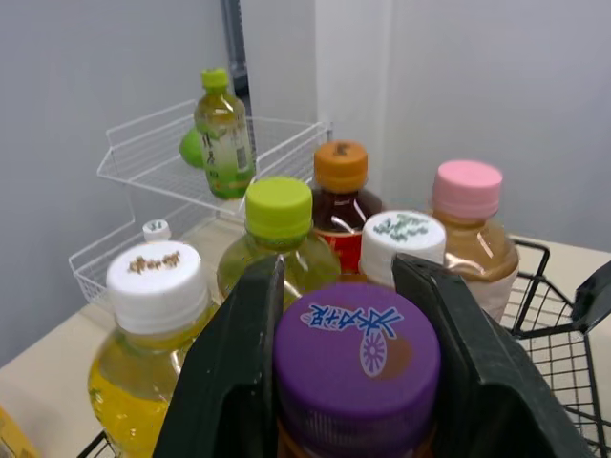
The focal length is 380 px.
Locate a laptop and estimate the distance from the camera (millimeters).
I don't see a laptop.
Depth reading at point column 455, row 221?
It's 177 millimetres away.
Distance, the green-capped bottle at pixel column 278, row 229 to point column 327, row 171?
About 61 millimetres, straight-line.
At which pixel can you see the orange-capped bottle, and how far away, in millimeters?
column 340, row 186, 208 millimetres
